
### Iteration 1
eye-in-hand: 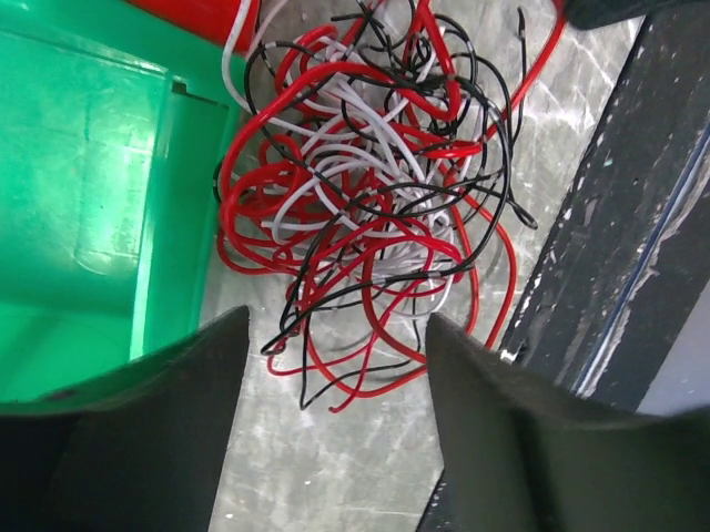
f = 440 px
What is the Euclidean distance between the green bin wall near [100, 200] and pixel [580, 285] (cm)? Roughly 24 centimetres in a straight line.
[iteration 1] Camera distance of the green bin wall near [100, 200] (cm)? Roughly 16 centimetres from the viewpoint.

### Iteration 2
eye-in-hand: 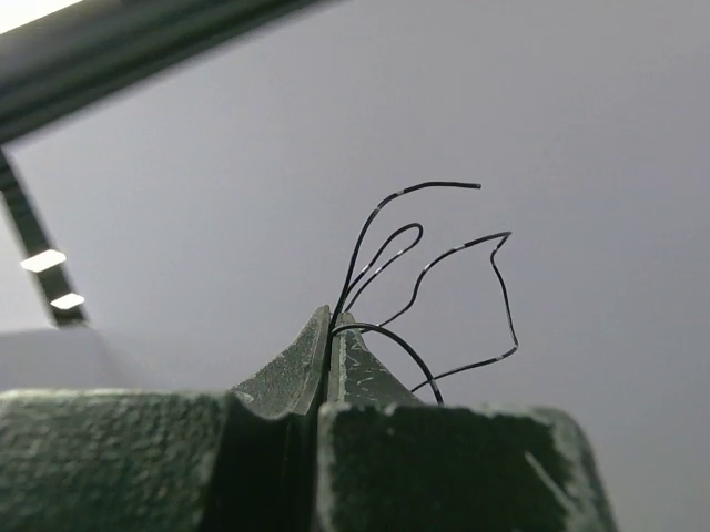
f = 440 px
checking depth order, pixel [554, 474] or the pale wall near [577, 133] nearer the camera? Pixel [554, 474], it seems.
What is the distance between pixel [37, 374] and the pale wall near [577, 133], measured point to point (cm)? Somewhere around 93 centimetres.
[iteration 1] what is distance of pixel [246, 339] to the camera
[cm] 15 centimetres.
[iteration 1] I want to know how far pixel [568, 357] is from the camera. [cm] I'd say 25 centimetres.

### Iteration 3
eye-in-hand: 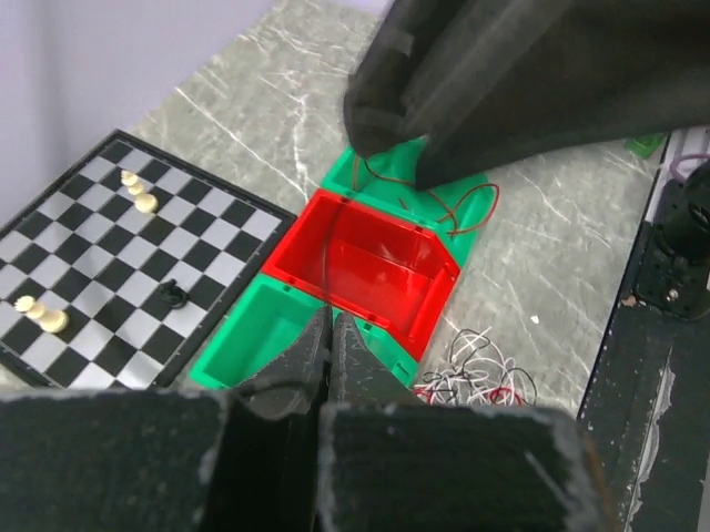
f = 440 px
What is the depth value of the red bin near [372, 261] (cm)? I'd say 53 centimetres.
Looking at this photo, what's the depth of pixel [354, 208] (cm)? 48 centimetres, roughly.
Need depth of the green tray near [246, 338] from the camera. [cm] Maybe 44 centimetres.
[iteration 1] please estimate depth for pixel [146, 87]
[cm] It's roughly 16 centimetres from the lens.
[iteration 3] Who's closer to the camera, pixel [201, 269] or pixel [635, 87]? Pixel [635, 87] sits closer.
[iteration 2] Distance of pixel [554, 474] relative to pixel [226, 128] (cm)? Close to 77 centimetres.
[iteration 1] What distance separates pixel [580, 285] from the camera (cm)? 24 centimetres from the camera.
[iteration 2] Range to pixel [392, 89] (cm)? Close to 72 centimetres.
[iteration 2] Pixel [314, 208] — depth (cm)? About 71 centimetres from the camera.
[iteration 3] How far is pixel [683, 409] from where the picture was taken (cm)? It's about 43 centimetres away.
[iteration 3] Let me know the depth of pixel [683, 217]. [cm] Maybe 49 centimetres.
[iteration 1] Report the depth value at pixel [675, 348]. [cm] Roughly 27 centimetres.
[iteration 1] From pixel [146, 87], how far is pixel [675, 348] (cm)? Just about 32 centimetres.
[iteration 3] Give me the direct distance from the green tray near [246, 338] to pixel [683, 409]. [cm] I'd say 45 centimetres.
